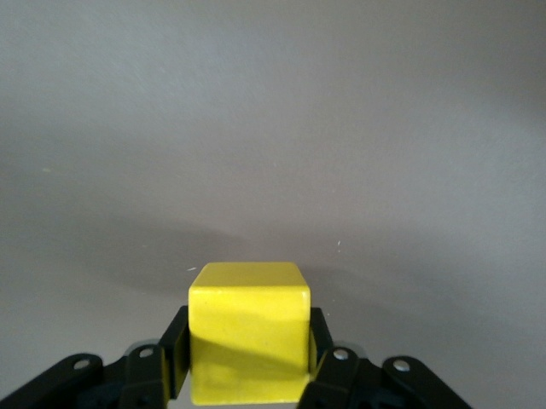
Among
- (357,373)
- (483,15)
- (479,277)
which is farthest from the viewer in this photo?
(479,277)

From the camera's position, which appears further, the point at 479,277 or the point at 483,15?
the point at 479,277

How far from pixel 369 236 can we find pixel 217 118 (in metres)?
0.138

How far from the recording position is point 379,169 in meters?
0.232

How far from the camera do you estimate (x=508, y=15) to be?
0.214 m

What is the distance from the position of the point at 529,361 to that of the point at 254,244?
0.738ft

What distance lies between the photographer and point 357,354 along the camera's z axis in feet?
0.375

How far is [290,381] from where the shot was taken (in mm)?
137

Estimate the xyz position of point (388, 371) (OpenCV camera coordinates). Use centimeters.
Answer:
(3.6, 5.3, 10.5)

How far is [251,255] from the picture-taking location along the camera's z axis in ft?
0.803

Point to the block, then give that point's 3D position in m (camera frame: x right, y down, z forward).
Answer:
(247, 340), at (-0.011, 0.056, 0.136)

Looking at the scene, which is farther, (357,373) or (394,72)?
(394,72)

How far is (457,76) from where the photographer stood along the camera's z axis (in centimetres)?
22.1

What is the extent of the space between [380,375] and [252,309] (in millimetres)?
54

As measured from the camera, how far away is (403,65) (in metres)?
0.221

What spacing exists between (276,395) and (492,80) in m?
0.235

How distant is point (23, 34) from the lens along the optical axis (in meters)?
0.229

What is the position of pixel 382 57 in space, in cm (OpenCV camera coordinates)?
(7.2, -10.0, 22.1)
